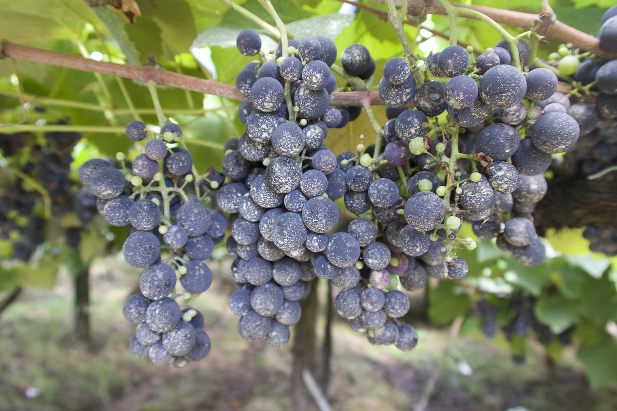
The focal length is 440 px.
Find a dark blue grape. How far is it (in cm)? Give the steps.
Position in the image: (502, 86)
Edges: (480, 94), (524, 79)
Size in pixels = √((524 - 480)² + (94 - 79)²) = 46 px
True size ≈ 2.2 cm
Depth = focal length · true size / size in pixels = 440 · 2.2 / 46 = 21.0 cm
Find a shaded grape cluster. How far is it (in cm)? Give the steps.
Position in the image: (162, 239)
Edges: (142, 123), (179, 365)
Size in pixels = √((179 - 142)² + (365 - 123)²) = 245 px
True size ≈ 14.3 cm
Depth = focal length · true size / size in pixels = 440 · 14.3 / 245 = 25.7 cm
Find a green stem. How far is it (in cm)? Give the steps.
Position in the image: (375, 128)
Edges: (367, 99), (376, 163)
Size in pixels = √((376 - 367)² + (163 - 99)²) = 65 px
True size ≈ 3.6 cm
Depth = focal length · true size / size in pixels = 440 · 3.6 / 65 = 24.4 cm
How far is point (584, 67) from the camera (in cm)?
28.9
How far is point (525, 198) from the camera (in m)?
0.268
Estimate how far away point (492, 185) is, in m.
0.226
